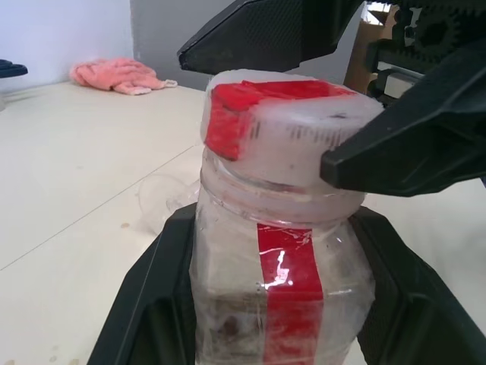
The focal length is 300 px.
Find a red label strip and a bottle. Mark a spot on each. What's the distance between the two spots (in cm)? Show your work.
Red label strip: at (287, 260), depth ≈ 6.1 cm
Bottle: at (282, 283), depth ≈ 5.8 cm
Offset across the image ≈ 0.4 cm
Depth offset = 6.1 − 5.8 = 0.3 cm
Distance = √(offset across the image² + depth offset²) = √(0.4² + 0.3²) = 0.5 cm
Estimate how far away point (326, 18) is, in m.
0.097
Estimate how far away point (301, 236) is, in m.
0.064
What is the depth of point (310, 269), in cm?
6.0
